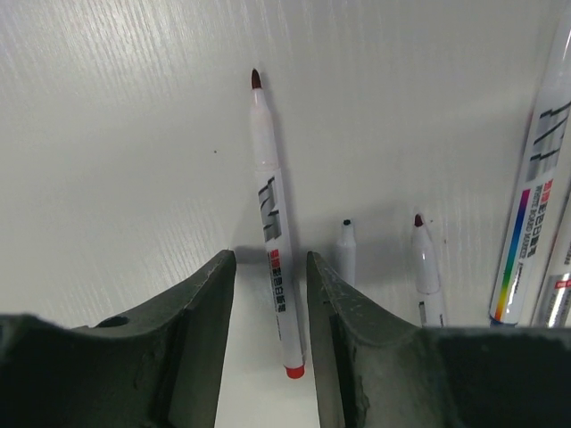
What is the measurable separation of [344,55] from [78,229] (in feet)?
0.437

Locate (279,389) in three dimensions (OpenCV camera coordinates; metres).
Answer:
(-0.003, 0.087, 0.176)

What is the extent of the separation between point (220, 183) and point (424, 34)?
0.091m

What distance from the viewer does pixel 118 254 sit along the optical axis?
158mm

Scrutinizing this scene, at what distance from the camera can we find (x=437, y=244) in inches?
5.57

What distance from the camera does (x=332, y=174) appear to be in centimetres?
13.6

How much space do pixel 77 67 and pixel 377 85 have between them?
0.369 feet

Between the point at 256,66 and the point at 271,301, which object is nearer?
the point at 256,66

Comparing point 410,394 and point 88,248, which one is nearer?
point 410,394

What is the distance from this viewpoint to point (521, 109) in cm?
12.1

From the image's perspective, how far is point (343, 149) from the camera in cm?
13.2

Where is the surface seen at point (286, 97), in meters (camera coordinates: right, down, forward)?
(0.001, -0.044, 0.128)

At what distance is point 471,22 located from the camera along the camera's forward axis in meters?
0.114

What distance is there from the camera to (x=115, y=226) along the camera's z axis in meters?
0.153

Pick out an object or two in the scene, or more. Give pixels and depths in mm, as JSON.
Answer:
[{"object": "red-tipped pen", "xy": [270, 214], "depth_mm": 139}]

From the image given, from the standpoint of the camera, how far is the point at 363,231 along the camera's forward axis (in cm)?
14.2

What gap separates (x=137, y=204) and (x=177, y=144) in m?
0.033

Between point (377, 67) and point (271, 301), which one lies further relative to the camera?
point (271, 301)
